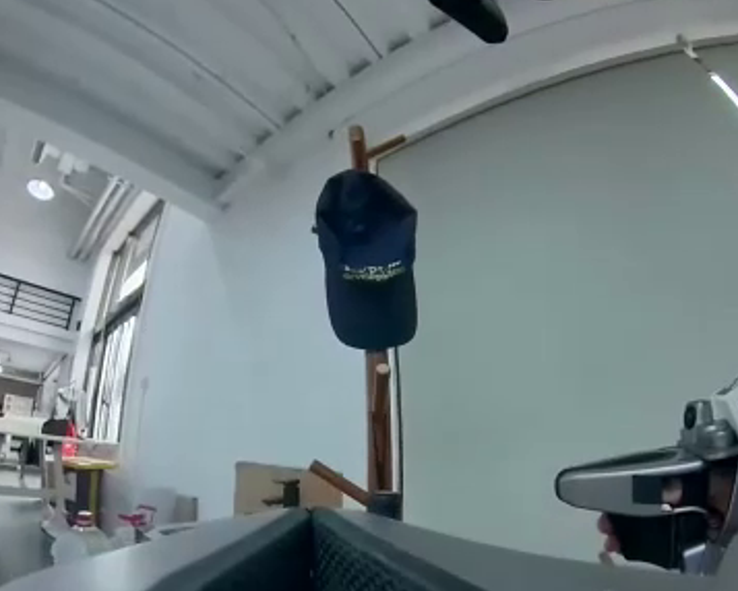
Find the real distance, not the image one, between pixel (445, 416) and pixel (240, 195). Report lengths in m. It comes to 1.99 m.
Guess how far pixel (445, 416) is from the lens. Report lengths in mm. Maybe 1150 mm.
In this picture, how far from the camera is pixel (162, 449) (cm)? 162 cm, roughly.
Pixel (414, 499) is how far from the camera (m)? About 1.06 m.
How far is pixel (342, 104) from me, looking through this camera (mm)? I'd estimate 1715 mm.
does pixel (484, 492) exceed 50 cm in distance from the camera yes
